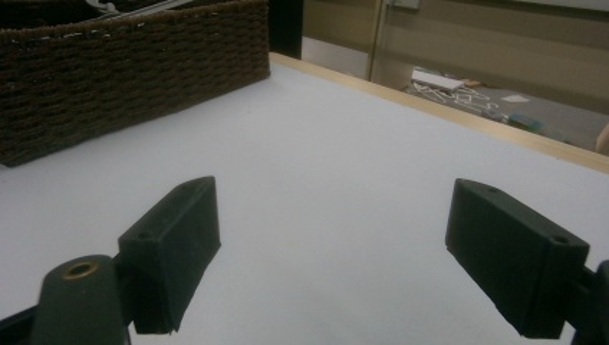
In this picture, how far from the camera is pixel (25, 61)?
29.5 cm
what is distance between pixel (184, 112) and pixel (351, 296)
33.5 cm
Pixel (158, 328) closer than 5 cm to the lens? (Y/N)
N
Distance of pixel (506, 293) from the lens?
7.7 cm
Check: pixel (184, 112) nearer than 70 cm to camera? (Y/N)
Y
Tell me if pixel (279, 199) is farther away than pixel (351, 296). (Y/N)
Y
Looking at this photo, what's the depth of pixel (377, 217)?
27.6 cm
